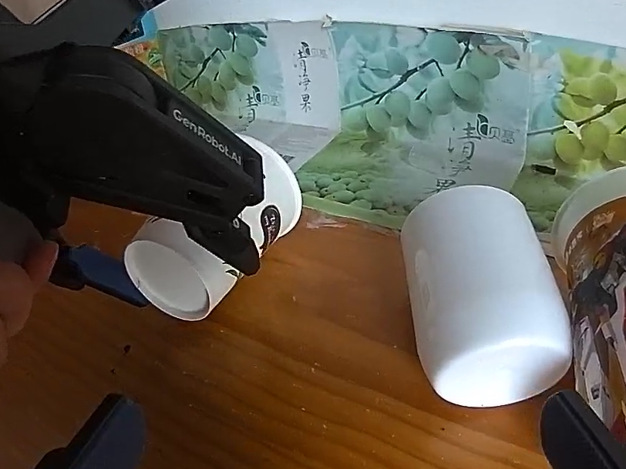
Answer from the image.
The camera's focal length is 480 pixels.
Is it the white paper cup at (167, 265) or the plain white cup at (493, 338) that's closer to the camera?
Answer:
The plain white cup.
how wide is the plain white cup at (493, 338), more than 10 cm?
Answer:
No.
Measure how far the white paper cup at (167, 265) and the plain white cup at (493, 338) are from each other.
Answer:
0.143 m.
